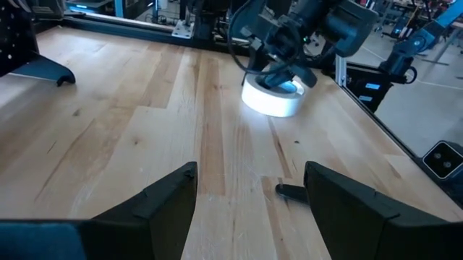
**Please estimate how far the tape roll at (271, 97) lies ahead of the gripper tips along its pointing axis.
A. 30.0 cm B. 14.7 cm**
A

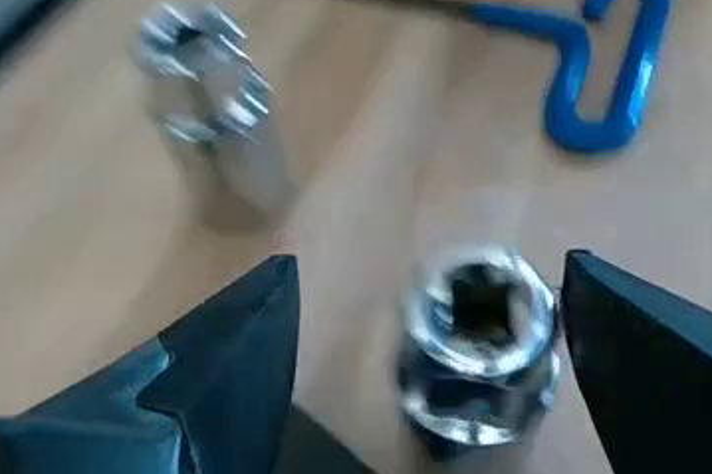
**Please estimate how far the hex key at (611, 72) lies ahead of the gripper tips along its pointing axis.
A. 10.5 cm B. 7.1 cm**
A

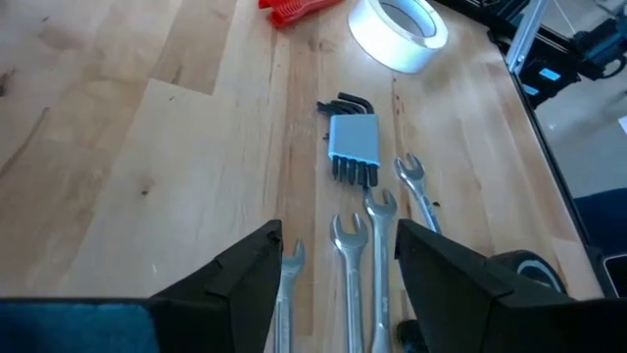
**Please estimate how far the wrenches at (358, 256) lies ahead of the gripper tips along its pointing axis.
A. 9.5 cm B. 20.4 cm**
A

